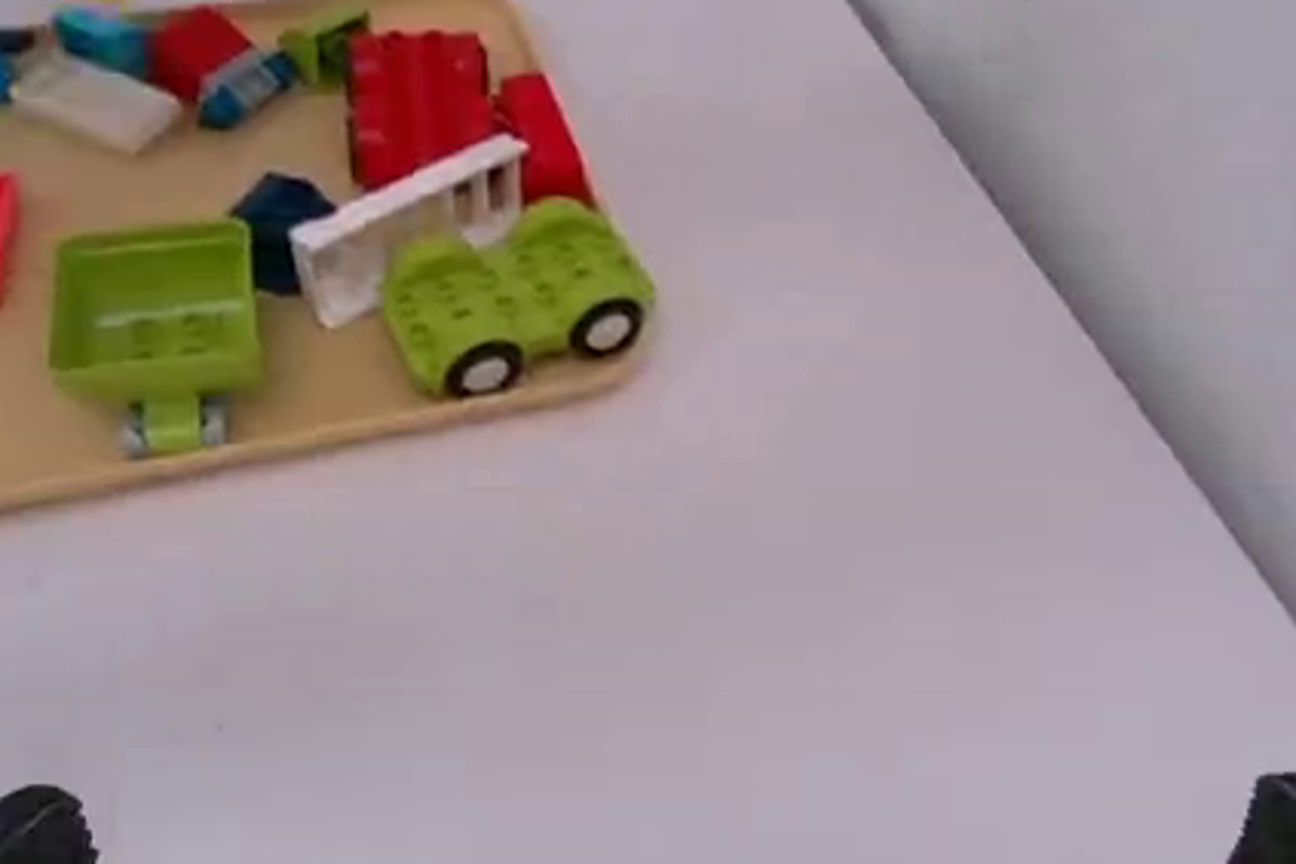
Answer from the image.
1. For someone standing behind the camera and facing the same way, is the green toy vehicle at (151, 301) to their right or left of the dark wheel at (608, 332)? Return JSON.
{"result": "left"}
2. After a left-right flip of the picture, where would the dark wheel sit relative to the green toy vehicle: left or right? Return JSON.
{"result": "left"}
